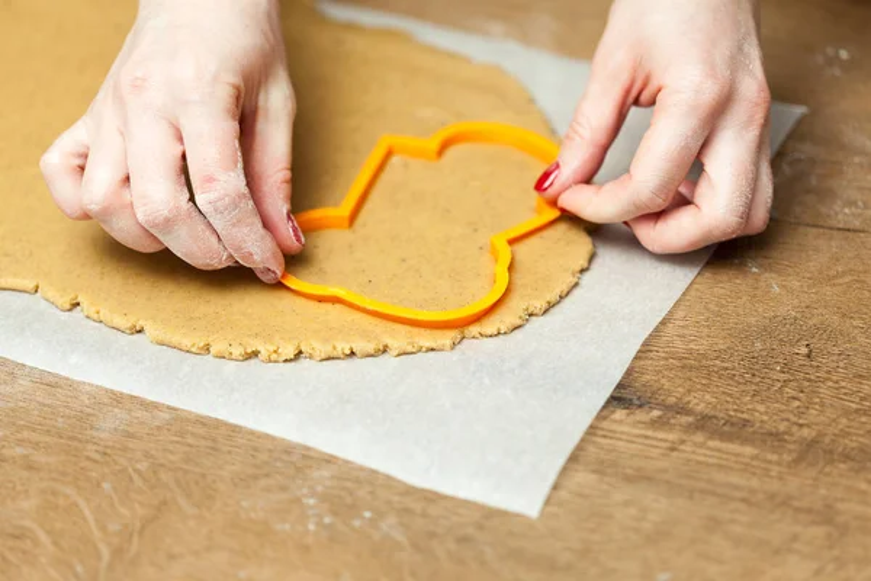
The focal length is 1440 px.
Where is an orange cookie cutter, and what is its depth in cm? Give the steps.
Position in the image: (430, 154)
Opposite edges: (308, 297), (549, 140)
Apparent size = √((549 - 308)² + (297 - 140)²) = 288 px
Physical size ≈ 10.5 cm
Distance from the camera = focal length · physical size / apparent size = 1440 · 10.5 / 288 = 52.5 cm
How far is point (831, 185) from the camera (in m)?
0.552
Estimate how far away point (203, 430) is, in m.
0.452
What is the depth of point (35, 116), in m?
0.565
